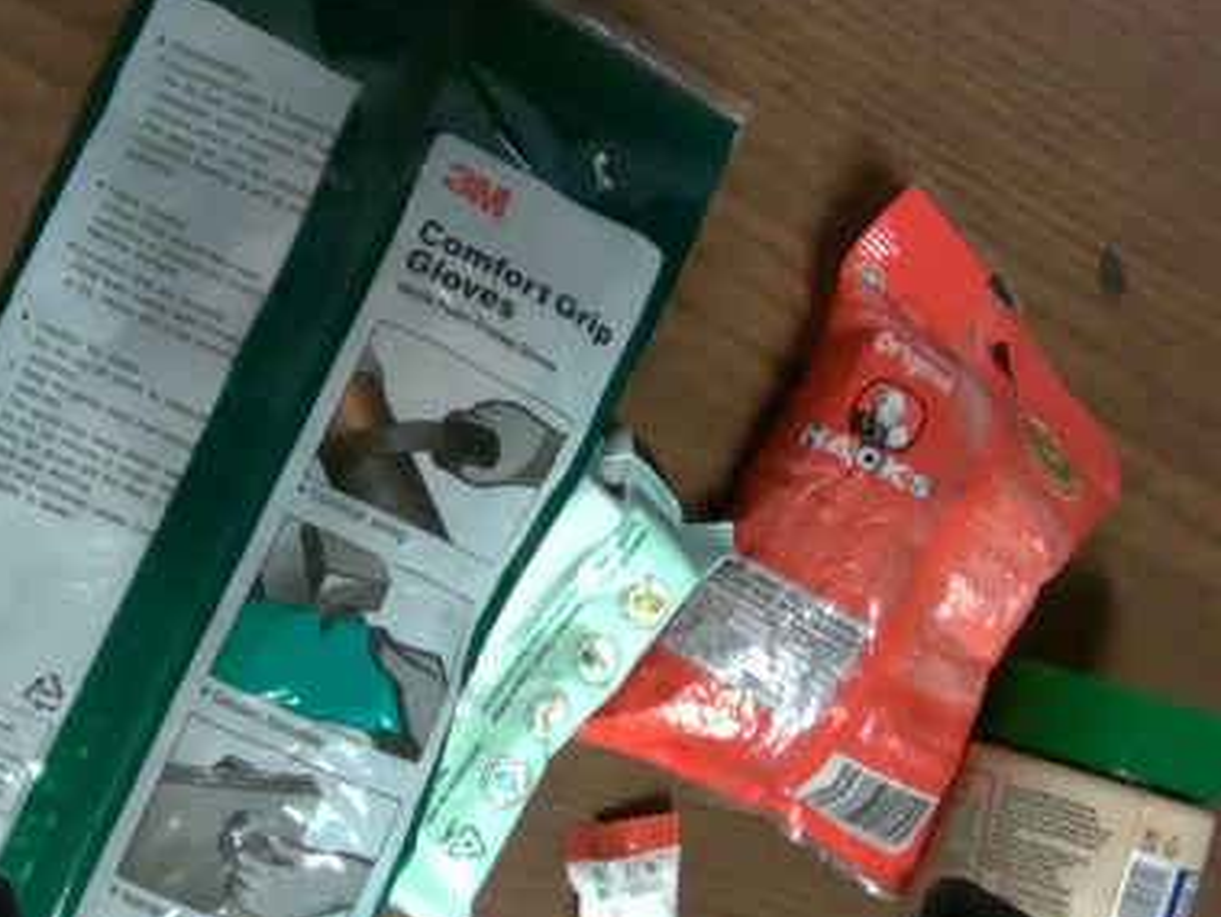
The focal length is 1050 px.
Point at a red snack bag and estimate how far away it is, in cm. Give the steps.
Position in the image: (935, 482)
Edge pixels: (746, 803), (1016, 310)
Span in the image = √((1016 - 746)² + (803 - 310)²) = 562 px
True span ≈ 15.4 cm
Distance from the camera = focal length × true span / span in the image = 1050 × 15.4 / 562 = 28.8 cm
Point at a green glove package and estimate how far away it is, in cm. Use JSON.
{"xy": [331, 301], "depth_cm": 23.1}
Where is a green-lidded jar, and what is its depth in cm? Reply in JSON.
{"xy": [1099, 763], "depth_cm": 27.0}
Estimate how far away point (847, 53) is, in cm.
29.1
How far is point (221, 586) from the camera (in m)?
0.228
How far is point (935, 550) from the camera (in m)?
0.266
